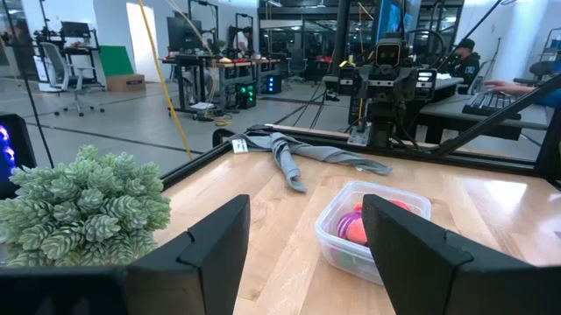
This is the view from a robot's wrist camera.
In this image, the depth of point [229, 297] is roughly 3.1 inches.
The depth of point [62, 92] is 180.2 inches.
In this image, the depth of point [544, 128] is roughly 31.2 inches.
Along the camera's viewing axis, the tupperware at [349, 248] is 12.1 inches out.
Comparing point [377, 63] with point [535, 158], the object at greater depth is point [535, 158].
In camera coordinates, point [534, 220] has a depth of 18.0 inches.
